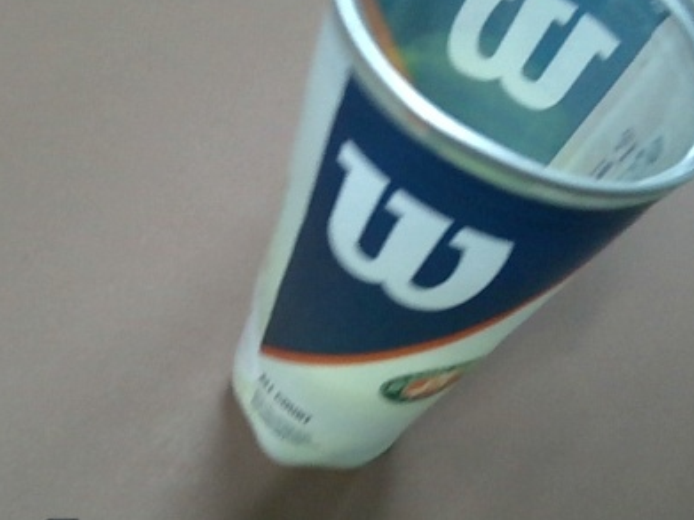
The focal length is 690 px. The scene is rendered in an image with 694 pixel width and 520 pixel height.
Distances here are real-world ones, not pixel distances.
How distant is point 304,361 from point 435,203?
0.09m

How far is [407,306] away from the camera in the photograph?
14.6cm

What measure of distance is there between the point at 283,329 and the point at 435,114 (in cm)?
9.7

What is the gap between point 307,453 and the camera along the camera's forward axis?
0.810 ft

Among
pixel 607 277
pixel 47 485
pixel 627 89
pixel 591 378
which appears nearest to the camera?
pixel 627 89

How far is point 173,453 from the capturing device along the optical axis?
271mm

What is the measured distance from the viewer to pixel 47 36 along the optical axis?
14.11 inches

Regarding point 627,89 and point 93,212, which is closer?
point 627,89

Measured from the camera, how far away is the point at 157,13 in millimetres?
384

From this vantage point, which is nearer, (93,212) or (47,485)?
(47,485)

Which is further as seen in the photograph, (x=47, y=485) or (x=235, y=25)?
(x=235, y=25)

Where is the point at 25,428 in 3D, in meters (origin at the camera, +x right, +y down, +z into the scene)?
(-0.126, 0.066, 0.262)

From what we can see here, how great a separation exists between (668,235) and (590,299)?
7.4 centimetres

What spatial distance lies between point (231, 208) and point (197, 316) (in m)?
0.06

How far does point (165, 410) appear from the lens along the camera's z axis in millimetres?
278

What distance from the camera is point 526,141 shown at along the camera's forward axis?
0.592 ft

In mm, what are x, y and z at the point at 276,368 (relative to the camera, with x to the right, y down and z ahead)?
(-22, 33, 207)

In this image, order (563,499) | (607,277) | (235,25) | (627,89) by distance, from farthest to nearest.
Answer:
(235,25)
(607,277)
(563,499)
(627,89)

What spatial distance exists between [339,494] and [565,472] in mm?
105

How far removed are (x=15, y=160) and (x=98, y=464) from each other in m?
0.15

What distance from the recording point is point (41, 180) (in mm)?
317

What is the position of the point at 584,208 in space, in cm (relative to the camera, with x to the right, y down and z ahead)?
(3.9, -0.8, 11.4)

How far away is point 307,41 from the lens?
399mm
